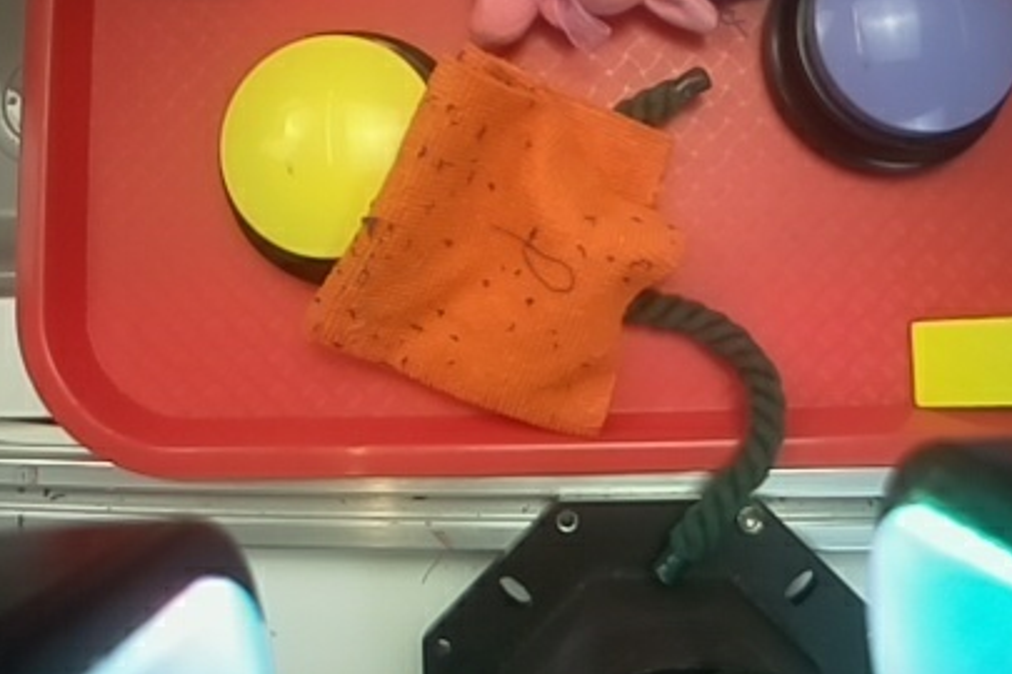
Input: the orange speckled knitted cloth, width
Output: About 81mm
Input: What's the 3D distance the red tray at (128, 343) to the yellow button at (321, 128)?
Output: About 107mm
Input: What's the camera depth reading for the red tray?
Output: About 281mm
